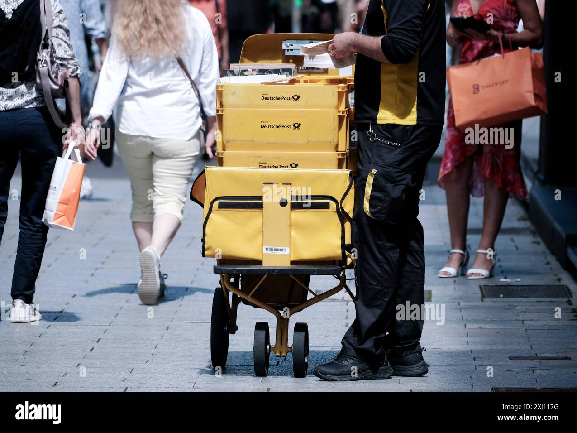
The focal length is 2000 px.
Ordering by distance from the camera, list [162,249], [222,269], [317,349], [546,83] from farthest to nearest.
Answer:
[546,83]
[162,249]
[317,349]
[222,269]

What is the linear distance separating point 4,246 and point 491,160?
4.76 m

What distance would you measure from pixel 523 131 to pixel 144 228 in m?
12.4

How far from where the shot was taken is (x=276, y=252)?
927 cm

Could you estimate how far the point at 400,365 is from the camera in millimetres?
9977

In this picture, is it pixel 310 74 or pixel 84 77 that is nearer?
pixel 310 74

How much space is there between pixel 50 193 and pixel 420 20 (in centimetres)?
326

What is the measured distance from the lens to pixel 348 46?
362 inches

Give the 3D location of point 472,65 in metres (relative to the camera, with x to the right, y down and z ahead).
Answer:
(1.25, -1.02, 13.54)

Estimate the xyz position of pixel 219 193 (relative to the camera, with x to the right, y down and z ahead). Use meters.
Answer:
(-0.32, -0.11, 9.37)

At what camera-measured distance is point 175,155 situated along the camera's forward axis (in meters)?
13.0

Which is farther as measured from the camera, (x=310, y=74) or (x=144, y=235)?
(x=144, y=235)

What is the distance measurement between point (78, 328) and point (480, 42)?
3.74 metres

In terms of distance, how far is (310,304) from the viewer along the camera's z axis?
977 cm

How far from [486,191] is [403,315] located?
4.79 meters

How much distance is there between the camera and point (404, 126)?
369 inches

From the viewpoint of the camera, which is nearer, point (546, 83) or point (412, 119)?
point (412, 119)

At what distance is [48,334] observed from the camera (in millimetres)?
11671

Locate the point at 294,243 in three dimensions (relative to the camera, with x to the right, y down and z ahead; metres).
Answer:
(0.03, 0.13, 9.27)

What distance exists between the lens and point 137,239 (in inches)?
543

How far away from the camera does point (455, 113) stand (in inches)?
536

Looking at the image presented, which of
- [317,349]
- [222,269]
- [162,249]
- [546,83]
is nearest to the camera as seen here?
[222,269]

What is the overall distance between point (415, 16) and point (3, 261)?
750cm
